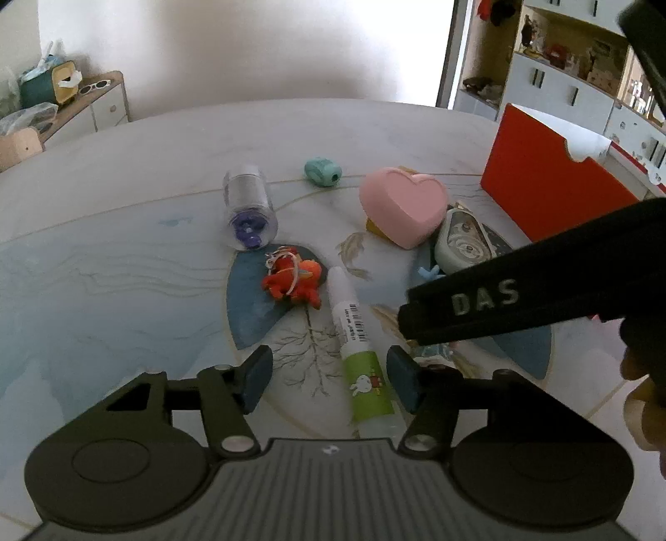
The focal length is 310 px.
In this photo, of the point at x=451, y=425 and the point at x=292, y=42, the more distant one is the point at x=292, y=42.
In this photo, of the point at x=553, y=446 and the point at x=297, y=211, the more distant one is the point at x=297, y=211.
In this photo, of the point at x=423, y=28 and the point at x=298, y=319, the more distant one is the point at x=423, y=28.
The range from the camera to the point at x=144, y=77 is 801mm.
